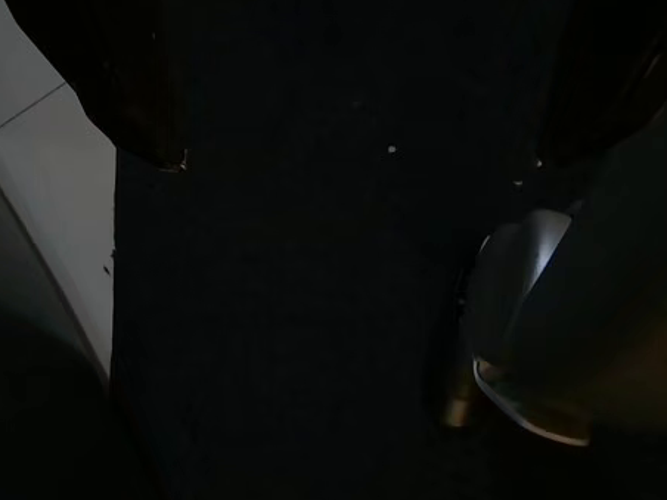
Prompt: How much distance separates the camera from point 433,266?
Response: 61.6 centimetres

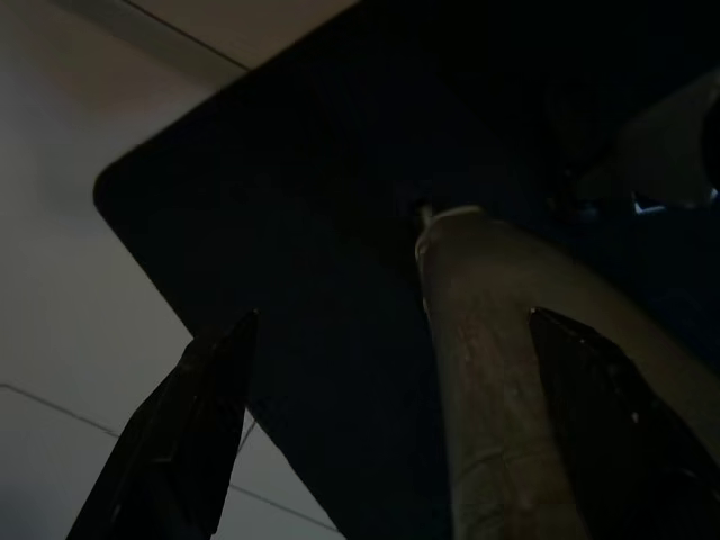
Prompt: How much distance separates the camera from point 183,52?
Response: 54.4 centimetres

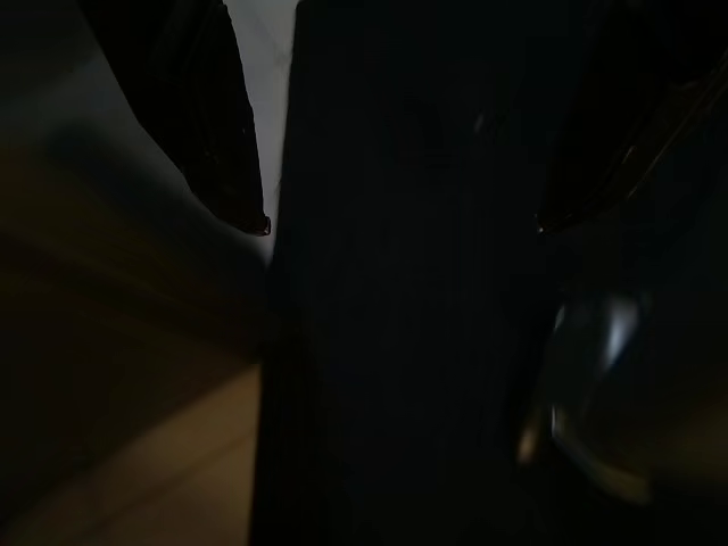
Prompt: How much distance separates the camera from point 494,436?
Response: 55.7 centimetres

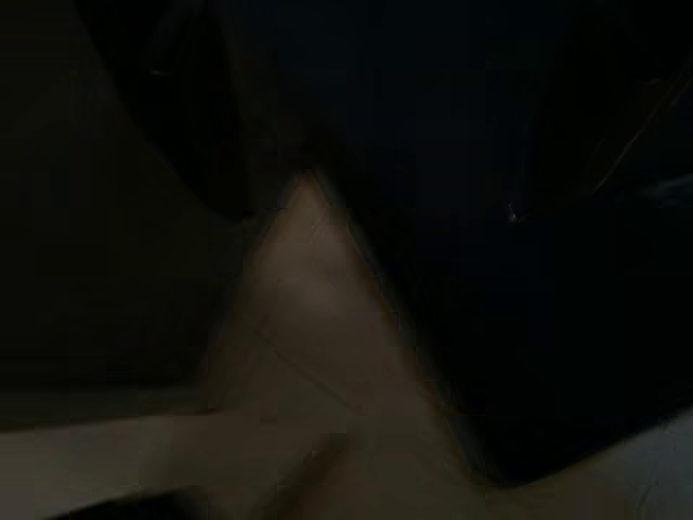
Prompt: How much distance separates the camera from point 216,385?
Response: 85.9 centimetres

